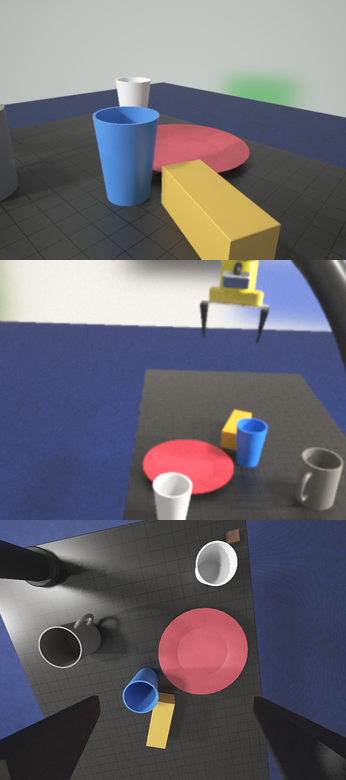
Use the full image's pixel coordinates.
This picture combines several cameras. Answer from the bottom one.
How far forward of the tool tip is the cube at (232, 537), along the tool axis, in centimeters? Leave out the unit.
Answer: 36.9
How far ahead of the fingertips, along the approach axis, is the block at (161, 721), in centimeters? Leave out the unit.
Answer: 33.4
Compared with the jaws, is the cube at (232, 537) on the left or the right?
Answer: right
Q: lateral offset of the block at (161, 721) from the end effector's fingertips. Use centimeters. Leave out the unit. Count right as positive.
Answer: -3.9
